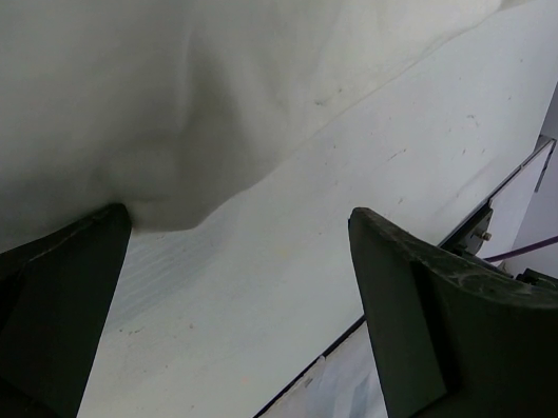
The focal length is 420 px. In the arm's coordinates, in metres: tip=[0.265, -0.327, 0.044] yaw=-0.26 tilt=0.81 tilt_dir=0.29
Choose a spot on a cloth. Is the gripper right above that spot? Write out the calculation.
Cloth: at (141, 60)
Going straight down, the gripper lands at: (189, 185)
Offset right in the picture ≈ -0.014 m
Offset up in the picture ≈ 0.054 m
Picture right, in the arm's axes = (cos(yaw), sin(yaw)) = (cos(-0.26), sin(-0.26)) = (0.966, -0.257)
Picture up, in the arm's axes = (-sin(yaw), cos(yaw)) = (0.257, 0.966)
Move = offset right * picture right + offset up * picture up = -0.014 * (0.966, -0.257) + 0.054 * (0.257, 0.966) = (0.000, 0.056) m
Target = tip + move = (0.265, -0.327) + (0.000, 0.056) = (0.265, -0.271) m
Distance to move = sqrt(0.000^2 + 0.056^2) = 0.056 m
Lined up (within 0.02 m)? 0.056 >= 0.02, so no
